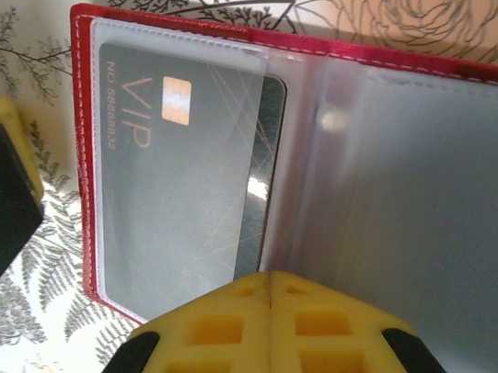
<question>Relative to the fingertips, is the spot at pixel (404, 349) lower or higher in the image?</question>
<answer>The spot at pixel (404, 349) is lower in the image.</answer>
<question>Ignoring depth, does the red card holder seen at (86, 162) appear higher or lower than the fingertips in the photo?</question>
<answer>The red card holder seen at (86, 162) is higher in the photo.</answer>
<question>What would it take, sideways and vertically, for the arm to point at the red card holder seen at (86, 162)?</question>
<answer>The lateral and vertical move bringing the gripper in line with the red card holder seen at (86, 162) is 6.1 cm to the left and 1.8 cm up.</answer>
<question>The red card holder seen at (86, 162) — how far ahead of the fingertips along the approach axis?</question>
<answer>Along the gripper's pointing direction, the red card holder seen at (86, 162) lies ahead of the fingertips by 3.9 cm.</answer>
